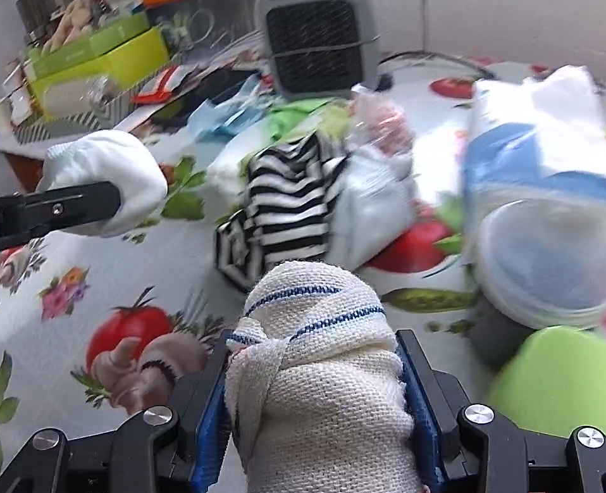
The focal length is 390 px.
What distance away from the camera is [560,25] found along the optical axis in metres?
0.438

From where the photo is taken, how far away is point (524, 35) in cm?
48.6

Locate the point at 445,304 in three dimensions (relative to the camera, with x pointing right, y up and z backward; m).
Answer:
(0.076, -0.031, -0.198)

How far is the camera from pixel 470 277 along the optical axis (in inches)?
8.15

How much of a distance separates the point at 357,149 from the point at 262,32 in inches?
8.43

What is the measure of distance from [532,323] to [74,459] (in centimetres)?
14.7

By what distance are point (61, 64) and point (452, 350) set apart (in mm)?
711

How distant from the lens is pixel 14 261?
1.024ft

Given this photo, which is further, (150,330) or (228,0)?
(228,0)

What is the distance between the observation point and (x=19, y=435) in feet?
0.577

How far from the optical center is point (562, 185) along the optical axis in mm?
153

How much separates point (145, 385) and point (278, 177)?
13.7cm

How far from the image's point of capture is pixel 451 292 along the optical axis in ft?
0.665

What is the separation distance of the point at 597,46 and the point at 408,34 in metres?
0.336

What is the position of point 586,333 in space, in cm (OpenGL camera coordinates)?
(9.7, -3.0, -10.6)

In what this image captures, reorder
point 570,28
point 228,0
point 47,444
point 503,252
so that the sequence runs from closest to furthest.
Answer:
point 47,444
point 503,252
point 570,28
point 228,0

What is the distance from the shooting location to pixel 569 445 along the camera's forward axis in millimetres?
62

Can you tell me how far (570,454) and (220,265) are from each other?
0.658 feet

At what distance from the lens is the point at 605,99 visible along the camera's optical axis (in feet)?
1.100

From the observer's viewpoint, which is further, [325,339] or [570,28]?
[570,28]

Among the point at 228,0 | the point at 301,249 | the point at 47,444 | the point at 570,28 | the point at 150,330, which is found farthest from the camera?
the point at 228,0

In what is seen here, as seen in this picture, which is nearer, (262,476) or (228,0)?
(262,476)

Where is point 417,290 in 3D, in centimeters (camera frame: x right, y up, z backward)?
(6.3, -2.4, -20.8)
